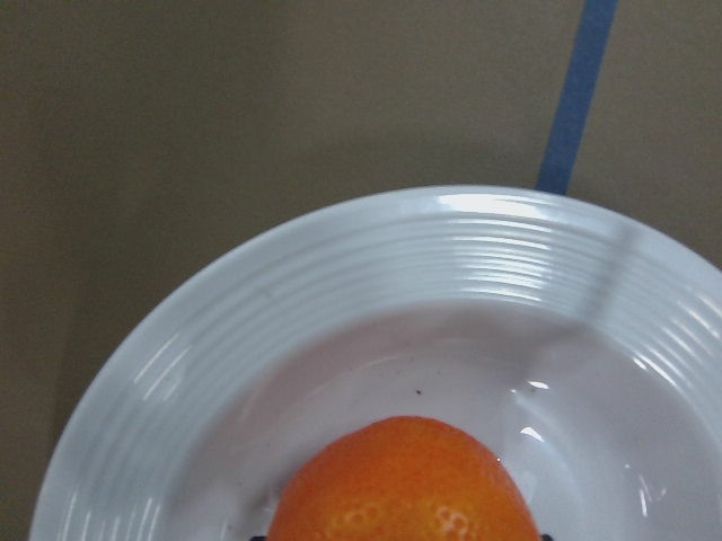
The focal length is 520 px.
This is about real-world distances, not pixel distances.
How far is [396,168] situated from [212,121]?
5.7 centimetres

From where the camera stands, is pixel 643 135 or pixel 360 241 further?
pixel 643 135

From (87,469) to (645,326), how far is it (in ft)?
0.467

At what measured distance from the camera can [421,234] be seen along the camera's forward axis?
0.126 metres

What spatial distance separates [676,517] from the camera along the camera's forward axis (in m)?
0.148

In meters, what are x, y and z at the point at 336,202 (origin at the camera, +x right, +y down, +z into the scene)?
(-0.008, -0.022, 0.160)

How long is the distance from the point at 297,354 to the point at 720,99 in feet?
0.499

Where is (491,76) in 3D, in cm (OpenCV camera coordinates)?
(3.9, -6.0, 16.0)

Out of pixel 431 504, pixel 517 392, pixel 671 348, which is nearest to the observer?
pixel 431 504

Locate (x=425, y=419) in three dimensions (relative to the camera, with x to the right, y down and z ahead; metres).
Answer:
(0.017, 0.039, 0.140)

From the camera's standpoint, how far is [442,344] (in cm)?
14.3

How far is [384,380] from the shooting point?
0.152 meters

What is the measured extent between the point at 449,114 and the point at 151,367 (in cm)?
11.0

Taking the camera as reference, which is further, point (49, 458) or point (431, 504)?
point (49, 458)

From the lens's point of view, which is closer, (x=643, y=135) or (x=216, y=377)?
(x=216, y=377)

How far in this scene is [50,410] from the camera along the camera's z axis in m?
0.160

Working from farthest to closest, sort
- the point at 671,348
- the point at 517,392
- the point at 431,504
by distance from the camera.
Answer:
1. the point at 517,392
2. the point at 671,348
3. the point at 431,504

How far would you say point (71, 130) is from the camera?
155mm

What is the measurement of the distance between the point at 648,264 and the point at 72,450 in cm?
14.7

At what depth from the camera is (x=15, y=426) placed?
0.526 ft

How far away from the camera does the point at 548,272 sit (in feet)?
0.426

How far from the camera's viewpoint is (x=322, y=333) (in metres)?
0.131

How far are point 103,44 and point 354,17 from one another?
7.5cm
